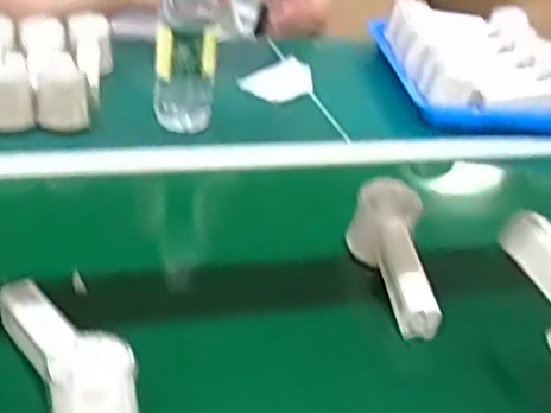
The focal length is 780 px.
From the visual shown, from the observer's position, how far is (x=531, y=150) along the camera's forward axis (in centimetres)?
100.0

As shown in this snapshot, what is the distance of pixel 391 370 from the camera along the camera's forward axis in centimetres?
66.7

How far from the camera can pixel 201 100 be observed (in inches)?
35.24

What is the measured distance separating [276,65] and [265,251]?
277 mm

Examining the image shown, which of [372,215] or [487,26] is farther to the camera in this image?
[487,26]

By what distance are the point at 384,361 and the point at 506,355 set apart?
0.107 m

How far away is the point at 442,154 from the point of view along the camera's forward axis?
3.175 ft

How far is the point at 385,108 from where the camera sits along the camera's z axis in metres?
1.026

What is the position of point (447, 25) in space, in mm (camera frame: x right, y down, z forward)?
(261, -276, 1217)

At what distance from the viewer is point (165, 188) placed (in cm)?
95.6

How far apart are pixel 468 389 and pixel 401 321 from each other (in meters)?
0.095

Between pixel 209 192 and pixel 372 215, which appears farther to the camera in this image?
pixel 209 192

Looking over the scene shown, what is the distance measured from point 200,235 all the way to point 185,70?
0.221 m

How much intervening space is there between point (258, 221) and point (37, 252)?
0.941ft

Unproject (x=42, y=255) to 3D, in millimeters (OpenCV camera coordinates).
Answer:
(-301, 64, 983)

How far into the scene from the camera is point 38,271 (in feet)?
3.264

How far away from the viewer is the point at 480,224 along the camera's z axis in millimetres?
1145

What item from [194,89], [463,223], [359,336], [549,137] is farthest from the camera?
[463,223]

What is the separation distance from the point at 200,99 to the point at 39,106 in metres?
0.180

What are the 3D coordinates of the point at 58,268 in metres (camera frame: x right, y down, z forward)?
(-0.284, 0.082, 0.997)

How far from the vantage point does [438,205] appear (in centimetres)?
116.2

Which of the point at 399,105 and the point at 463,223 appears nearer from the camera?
the point at 399,105

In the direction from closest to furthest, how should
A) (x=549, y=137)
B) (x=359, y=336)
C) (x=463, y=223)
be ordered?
(x=359, y=336) < (x=549, y=137) < (x=463, y=223)
